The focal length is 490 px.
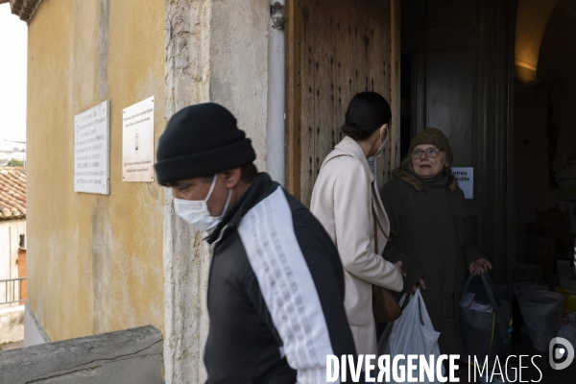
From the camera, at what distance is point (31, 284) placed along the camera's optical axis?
6.52 m

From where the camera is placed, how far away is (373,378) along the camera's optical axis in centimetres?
240

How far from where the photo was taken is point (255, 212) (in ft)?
3.89

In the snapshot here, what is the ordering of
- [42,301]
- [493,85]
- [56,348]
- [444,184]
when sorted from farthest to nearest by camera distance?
[42,301] → [493,85] → [444,184] → [56,348]

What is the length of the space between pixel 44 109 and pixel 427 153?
14.8 ft

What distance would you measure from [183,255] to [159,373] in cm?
73

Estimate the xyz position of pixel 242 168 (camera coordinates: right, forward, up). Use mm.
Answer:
(-117, 1257, 60)

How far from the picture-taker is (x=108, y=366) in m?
2.62

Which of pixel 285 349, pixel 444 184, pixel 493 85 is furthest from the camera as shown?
pixel 493 85

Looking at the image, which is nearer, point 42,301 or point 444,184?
point 444,184

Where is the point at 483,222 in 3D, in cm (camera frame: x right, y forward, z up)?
(159, 398, -25)

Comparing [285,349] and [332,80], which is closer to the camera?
[285,349]

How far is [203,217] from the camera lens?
4.20 feet

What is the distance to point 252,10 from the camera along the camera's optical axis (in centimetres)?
262

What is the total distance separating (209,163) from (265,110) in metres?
1.53

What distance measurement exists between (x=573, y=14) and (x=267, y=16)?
18.3ft

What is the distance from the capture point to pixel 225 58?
8.20 ft

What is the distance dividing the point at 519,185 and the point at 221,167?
18.4 ft

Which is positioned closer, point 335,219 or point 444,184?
point 335,219

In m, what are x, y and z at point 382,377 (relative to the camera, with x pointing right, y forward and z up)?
(0.51, 2.62, -0.99)

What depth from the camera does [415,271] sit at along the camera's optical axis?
276 centimetres

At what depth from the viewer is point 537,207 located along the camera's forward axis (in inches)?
247

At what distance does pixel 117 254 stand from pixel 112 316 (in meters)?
0.46
